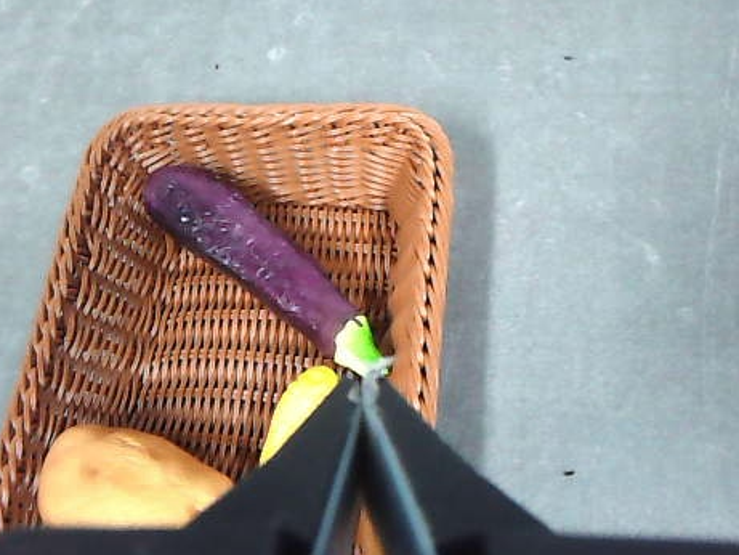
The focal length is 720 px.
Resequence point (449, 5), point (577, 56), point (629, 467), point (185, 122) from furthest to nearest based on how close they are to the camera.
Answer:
point (449, 5) > point (577, 56) > point (185, 122) > point (629, 467)

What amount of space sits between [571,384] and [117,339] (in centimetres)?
23.3

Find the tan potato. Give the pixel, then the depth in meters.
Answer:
(121, 478), 0.307 meters

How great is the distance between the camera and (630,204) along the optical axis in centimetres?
39.3

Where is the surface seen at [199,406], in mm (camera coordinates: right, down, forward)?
(-88, 67, 376)

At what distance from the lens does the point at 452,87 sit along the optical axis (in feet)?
1.439

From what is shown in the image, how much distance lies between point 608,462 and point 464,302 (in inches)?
4.16

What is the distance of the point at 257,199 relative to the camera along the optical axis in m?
0.416

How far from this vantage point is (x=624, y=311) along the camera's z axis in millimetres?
373

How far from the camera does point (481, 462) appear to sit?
0.357 meters

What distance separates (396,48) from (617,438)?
0.875 ft

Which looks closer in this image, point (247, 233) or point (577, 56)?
point (247, 233)

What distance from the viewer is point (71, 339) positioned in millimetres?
355

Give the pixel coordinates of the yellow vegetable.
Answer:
(300, 408)

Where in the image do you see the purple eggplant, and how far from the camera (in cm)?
(246, 249), 36.4 cm

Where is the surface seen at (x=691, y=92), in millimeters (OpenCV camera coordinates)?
(184, -106, 412)

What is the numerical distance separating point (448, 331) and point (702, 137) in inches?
7.08

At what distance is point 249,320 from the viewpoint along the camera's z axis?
1.283 feet

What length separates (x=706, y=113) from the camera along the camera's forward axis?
0.406 metres

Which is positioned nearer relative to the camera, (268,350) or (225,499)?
(225,499)
